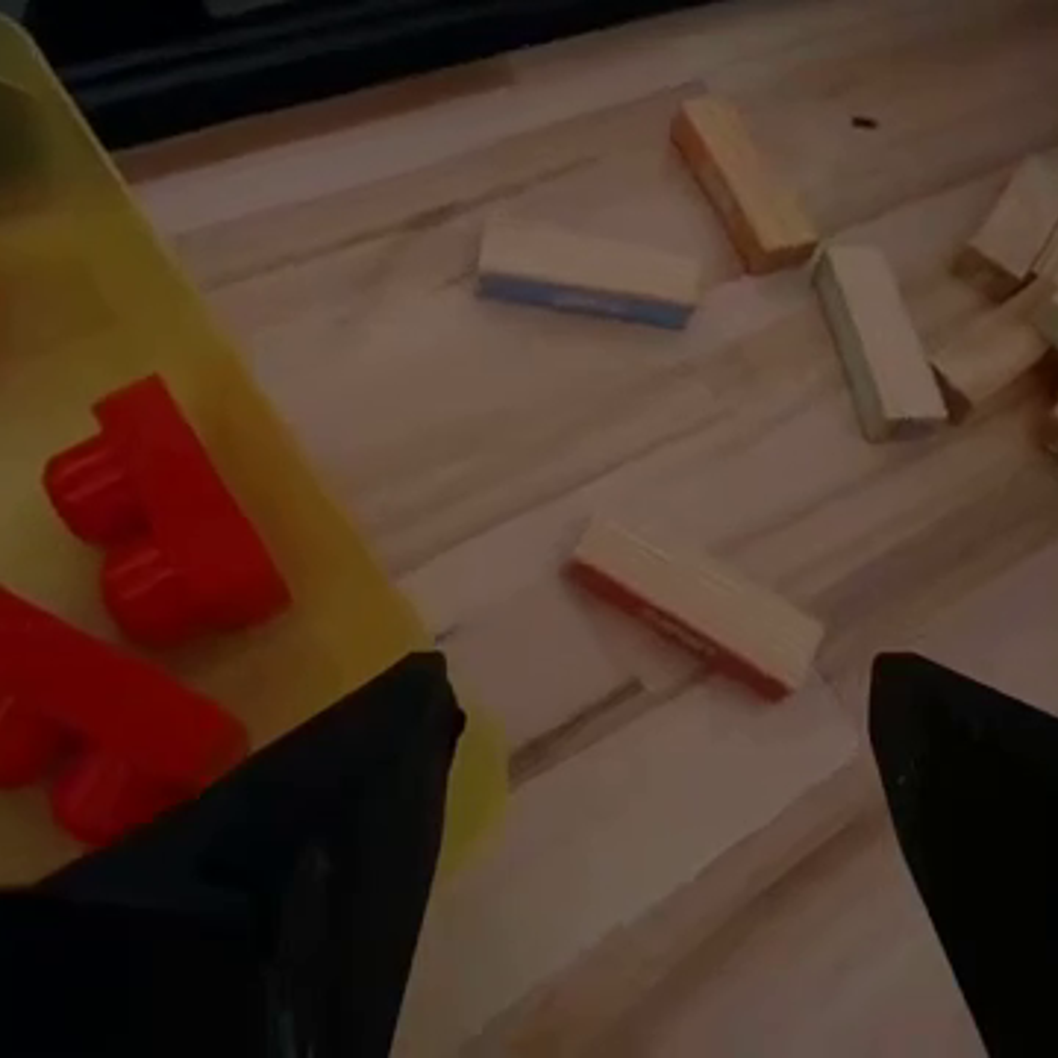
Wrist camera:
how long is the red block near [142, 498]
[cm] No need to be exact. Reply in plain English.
Around 6 centimetres, longest side.

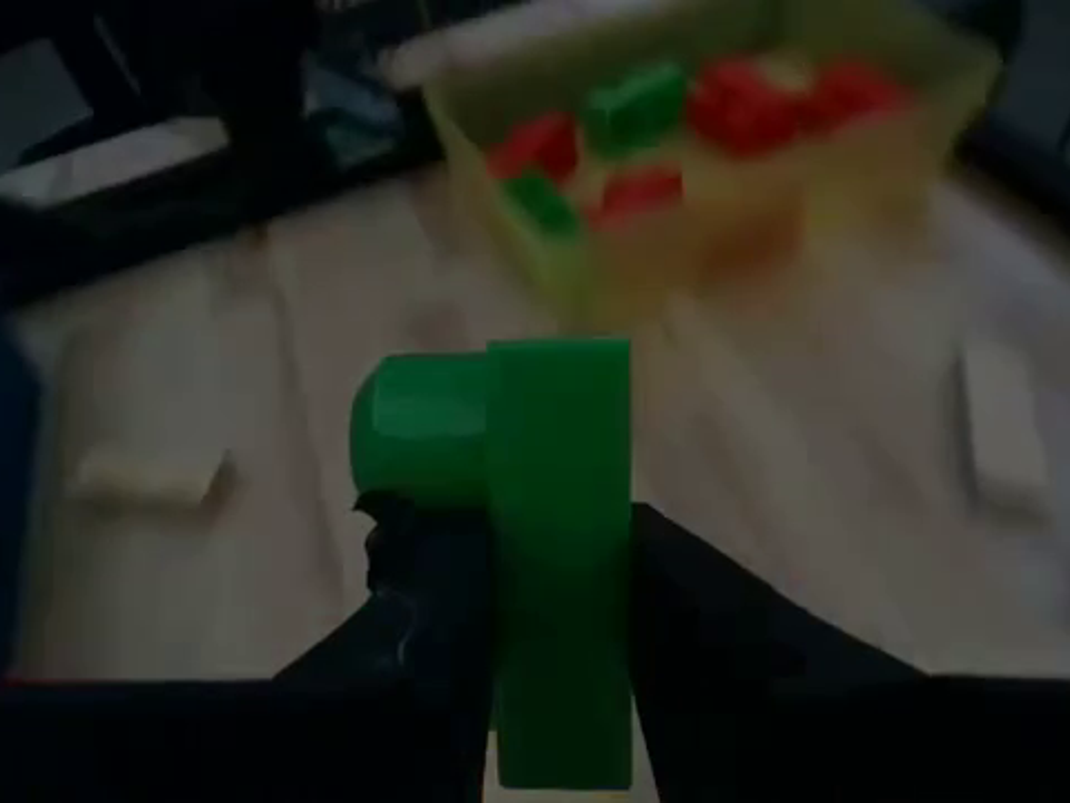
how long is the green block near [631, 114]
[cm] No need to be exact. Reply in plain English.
Around 7 centimetres, longest side.

